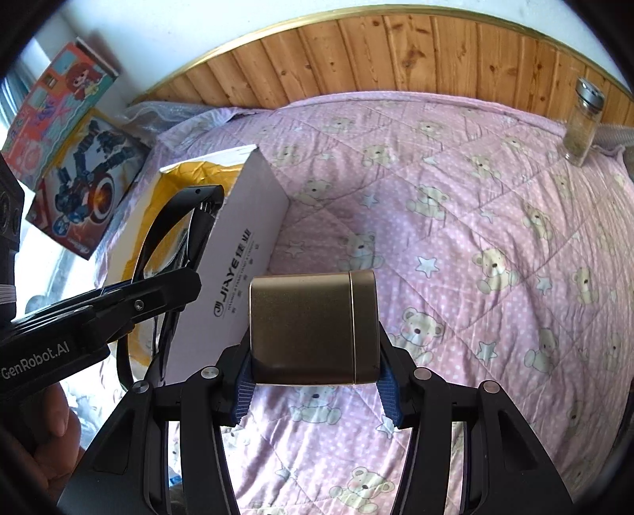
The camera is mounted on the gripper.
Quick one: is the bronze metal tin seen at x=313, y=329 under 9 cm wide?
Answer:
Yes.
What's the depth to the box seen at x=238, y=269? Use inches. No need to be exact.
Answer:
About 11 in.
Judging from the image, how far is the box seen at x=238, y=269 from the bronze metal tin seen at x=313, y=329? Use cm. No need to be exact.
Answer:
About 20 cm.
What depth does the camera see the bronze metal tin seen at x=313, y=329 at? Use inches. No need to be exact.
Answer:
About 4 in.
